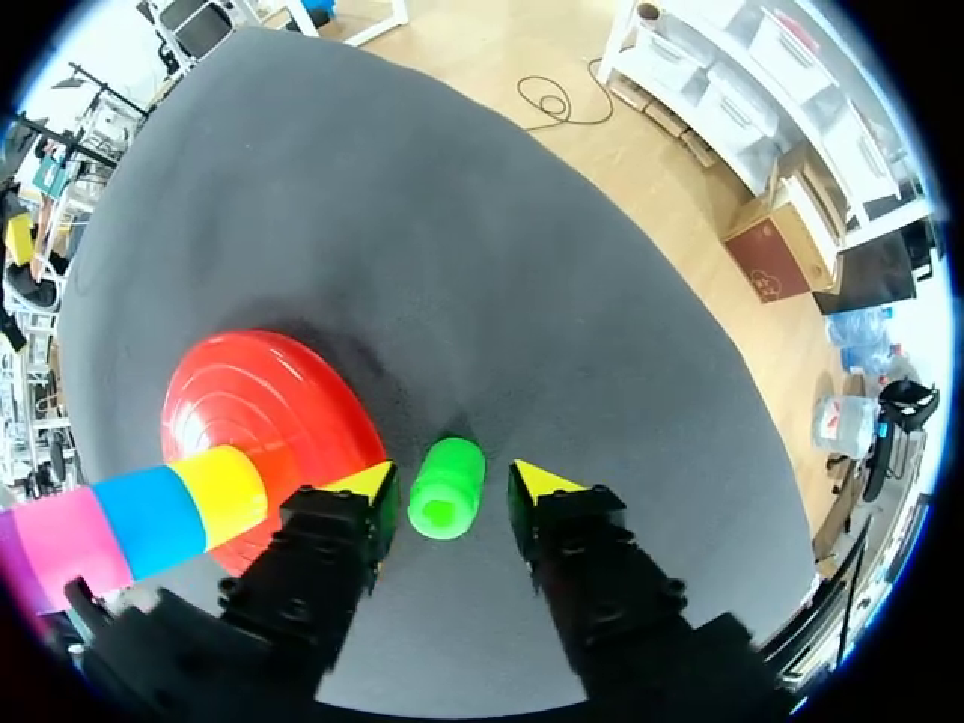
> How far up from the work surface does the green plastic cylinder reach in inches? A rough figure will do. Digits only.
2
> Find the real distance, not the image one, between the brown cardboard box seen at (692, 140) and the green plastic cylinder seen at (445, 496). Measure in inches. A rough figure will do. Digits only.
56
